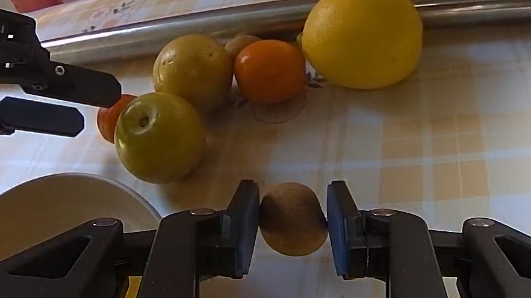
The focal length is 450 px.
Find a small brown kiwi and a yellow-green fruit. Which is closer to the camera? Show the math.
Small brown kiwi: at (291, 216), depth ≈ 12.9 cm
Yellow-green fruit: at (362, 39), depth ≈ 21.2 cm
Depths: 12.9 < 21.2
Answer: small brown kiwi
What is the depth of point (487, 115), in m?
0.206
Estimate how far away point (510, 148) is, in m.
0.188
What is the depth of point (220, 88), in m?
0.245
